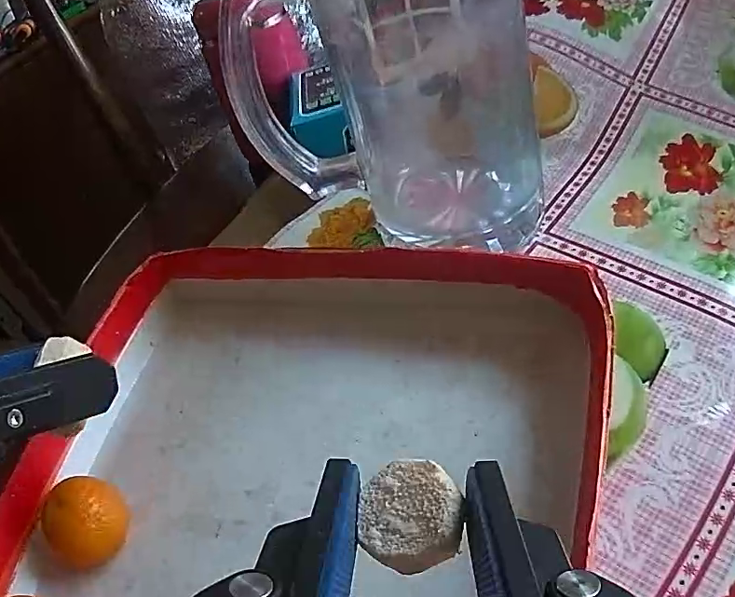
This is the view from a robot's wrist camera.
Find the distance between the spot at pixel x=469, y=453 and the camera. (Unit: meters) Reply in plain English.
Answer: The spot at pixel x=469, y=453 sits 0.182 m from the camera.
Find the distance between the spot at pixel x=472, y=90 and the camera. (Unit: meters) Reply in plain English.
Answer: The spot at pixel x=472, y=90 sits 0.195 m from the camera.
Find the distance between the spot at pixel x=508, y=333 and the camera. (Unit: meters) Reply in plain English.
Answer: The spot at pixel x=508, y=333 sits 0.206 m from the camera.
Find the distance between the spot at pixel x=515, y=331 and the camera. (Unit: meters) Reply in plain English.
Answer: The spot at pixel x=515, y=331 sits 0.205 m from the camera.
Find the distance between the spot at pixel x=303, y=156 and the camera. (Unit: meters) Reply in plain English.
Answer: The spot at pixel x=303, y=156 sits 0.250 m from the camera.
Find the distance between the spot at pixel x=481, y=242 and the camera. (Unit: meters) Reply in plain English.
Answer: The spot at pixel x=481, y=242 sits 0.238 m from the camera.
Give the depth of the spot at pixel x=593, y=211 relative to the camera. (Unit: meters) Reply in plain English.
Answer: The camera sees the spot at pixel x=593, y=211 at a depth of 0.250 m.
